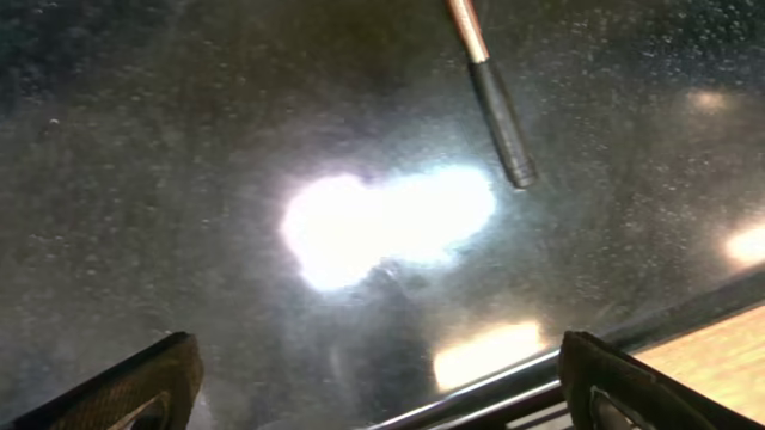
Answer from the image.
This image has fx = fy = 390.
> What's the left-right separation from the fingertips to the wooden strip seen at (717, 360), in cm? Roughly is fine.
25 centimetres right
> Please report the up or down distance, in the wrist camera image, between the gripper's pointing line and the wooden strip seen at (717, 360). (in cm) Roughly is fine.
16 centimetres down
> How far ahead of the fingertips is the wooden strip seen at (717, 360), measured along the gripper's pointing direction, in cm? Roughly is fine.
14 centimetres
